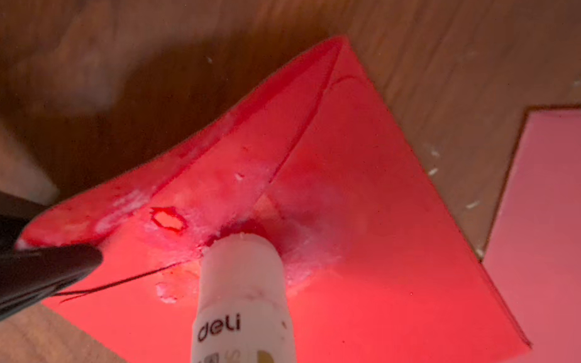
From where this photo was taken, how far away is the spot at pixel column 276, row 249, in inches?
It's 4.4 in away.
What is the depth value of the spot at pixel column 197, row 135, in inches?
About 4.0 in from the camera.
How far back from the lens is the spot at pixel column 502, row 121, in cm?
Around 10.8 cm.
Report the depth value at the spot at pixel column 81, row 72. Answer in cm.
Roughly 9.6 cm.
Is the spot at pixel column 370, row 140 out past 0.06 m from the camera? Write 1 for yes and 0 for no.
1
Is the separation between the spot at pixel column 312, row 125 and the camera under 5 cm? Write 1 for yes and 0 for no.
0
